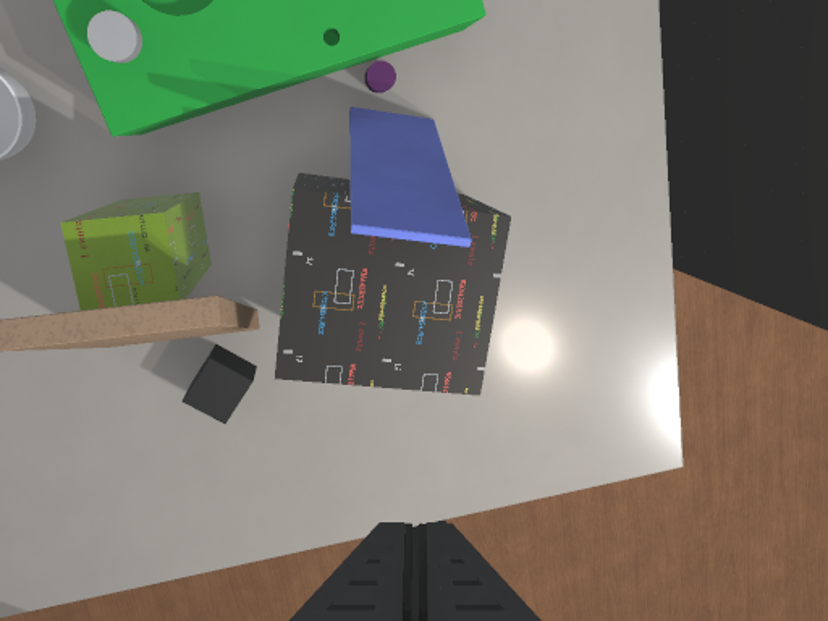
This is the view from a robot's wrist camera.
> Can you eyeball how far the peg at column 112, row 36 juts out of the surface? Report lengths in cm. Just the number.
1
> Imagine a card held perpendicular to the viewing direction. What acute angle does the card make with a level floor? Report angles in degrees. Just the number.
17
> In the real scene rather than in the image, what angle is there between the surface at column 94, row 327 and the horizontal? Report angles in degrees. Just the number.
18
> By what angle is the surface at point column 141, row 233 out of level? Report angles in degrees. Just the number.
0
